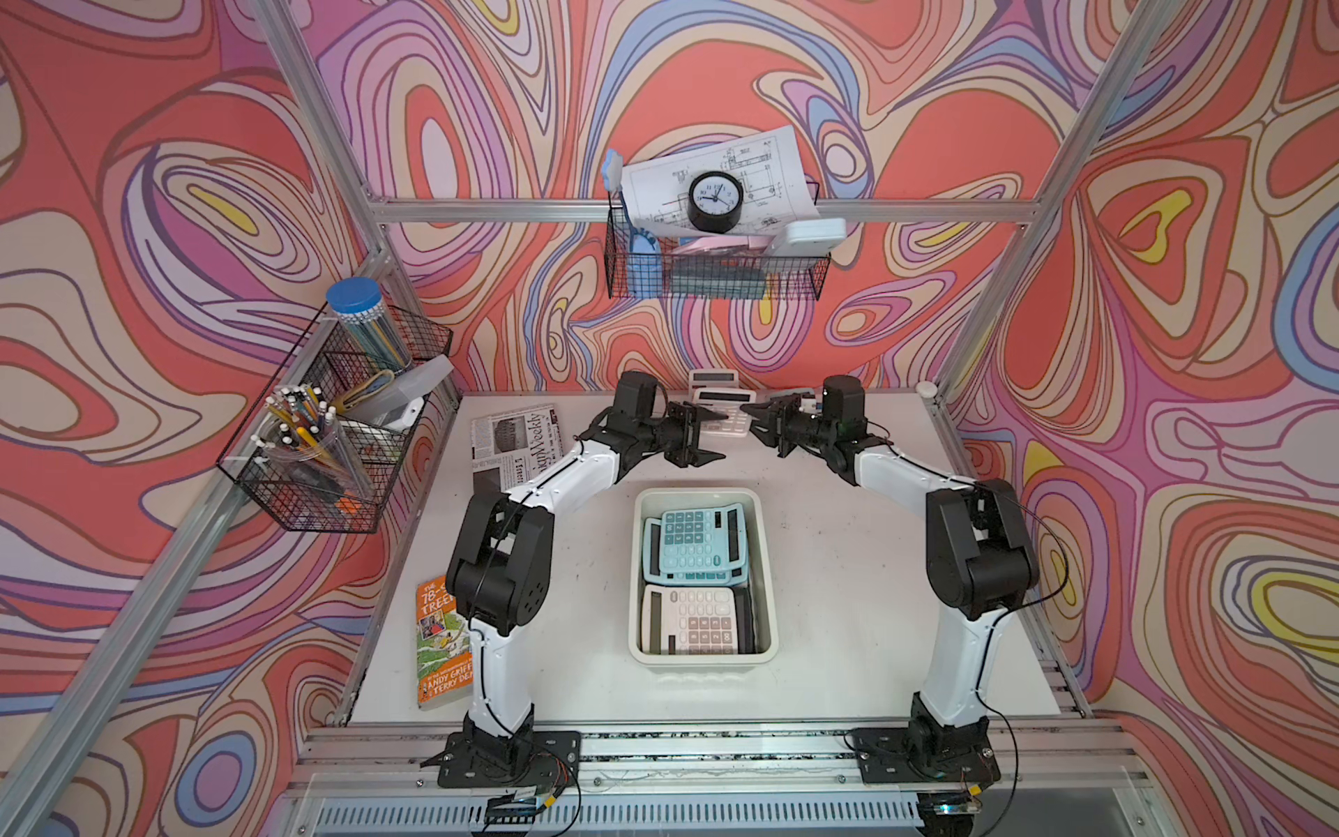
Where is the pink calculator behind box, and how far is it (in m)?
(675, 619), 0.798 m
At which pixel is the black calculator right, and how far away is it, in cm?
(744, 605), 81.3 cm
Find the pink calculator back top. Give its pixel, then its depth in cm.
(699, 379), 122.0 cm
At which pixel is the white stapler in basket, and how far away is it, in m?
(397, 409), 0.737 m
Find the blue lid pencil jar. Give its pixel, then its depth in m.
(358, 300), 0.702 m
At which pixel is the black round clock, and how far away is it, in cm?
(716, 197), 79.9 cm
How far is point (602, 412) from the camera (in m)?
0.761
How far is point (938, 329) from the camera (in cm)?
114.0
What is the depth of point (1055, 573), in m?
0.903
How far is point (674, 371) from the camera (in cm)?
122.2
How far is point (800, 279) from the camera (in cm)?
92.0
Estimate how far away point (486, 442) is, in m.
1.084
